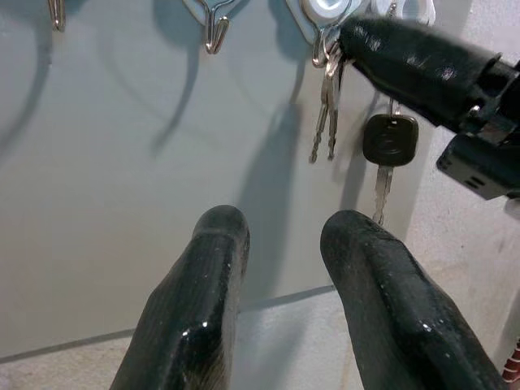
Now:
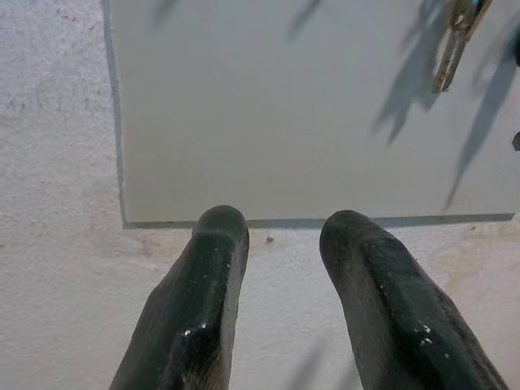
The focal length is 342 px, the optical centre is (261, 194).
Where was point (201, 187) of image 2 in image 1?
[72, 308]
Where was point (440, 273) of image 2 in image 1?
[333, 337]
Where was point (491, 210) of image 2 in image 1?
hidden
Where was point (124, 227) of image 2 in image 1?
out of view
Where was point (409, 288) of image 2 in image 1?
on the gripper
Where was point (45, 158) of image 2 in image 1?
out of view
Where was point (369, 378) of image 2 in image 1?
on the gripper
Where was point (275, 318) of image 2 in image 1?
out of view
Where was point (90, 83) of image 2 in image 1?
out of view
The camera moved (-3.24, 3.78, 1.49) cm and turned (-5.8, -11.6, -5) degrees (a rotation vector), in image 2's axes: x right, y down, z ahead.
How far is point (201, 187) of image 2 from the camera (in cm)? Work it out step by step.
In image 1: (72, 308)
Lens distortion: small
Corrected for the turn = (72, 308) rotated by (5.8, 11.6, 5) degrees = (151, 251)
Disparity in y = 251 - 187 = 64 px
Pixels from centre = 251 - 194 = 57 px
Depth = (focal length * move down - pixels from centre * move ahead) / disparity = (342 * 3.78 - 57 * 1.49) / 64 = (1292.76 - 84.93) / 64 = 1207.83 / 64 = 18.9 cm
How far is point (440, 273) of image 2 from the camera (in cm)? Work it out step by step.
In image 1: (333, 337)
Lens distortion: small
Corrected for the turn = (333, 337) rotated by (5.8, 11.6, 5) degrees = (393, 314)
Disparity in x = 393 - 440 = -47 px
Pixels from centre = 393 - 261 = 132 px
Depth = (focal length * move right - pixels from centre * move ahead) / disparity = (342 * (-3.24) - 132 * 1.49) / (-47) = (-1108.08 - 196.68) / (-47) = -1304.76 / (-47) = 27.8 cm
